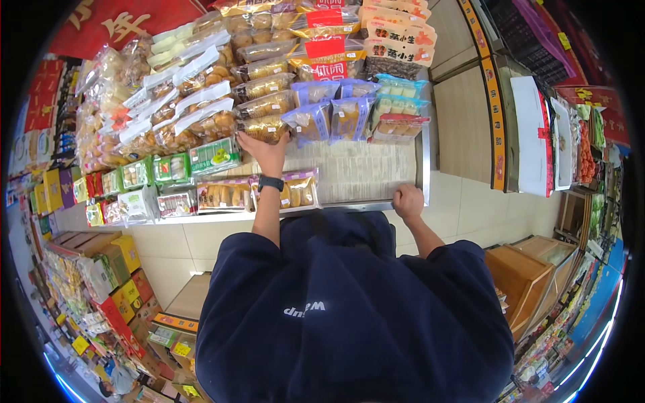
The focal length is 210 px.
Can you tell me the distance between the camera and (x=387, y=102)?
492mm

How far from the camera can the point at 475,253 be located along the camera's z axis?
315 millimetres

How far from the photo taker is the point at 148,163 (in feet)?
1.692

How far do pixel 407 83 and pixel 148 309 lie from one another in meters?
2.611

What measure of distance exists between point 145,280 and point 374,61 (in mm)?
2512

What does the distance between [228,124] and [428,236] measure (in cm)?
61.0

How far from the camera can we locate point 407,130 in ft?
1.657

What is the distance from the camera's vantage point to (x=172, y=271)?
157.4cm

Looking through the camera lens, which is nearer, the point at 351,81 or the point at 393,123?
the point at 351,81

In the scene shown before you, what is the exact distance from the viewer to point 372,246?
0.423 m

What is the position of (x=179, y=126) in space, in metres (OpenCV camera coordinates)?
(-0.368, -0.210, 0.419)

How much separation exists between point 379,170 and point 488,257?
62.87 inches

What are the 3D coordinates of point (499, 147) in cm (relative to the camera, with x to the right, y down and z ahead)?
(86.6, -28.5, 67.8)

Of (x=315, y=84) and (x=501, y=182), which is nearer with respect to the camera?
(x=315, y=84)

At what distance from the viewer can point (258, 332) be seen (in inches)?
8.06

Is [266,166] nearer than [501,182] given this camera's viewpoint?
Yes

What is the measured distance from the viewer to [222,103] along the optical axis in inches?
16.57

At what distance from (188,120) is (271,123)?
0.742 feet

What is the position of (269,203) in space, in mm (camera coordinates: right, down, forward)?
(-115, -6, 461)

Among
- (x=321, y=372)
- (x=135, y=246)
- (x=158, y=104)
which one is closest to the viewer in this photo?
(x=321, y=372)

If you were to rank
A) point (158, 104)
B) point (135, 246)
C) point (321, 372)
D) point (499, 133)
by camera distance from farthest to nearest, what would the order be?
point (135, 246) > point (499, 133) > point (158, 104) > point (321, 372)

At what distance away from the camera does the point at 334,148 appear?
627 mm

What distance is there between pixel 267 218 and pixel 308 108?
27.9cm
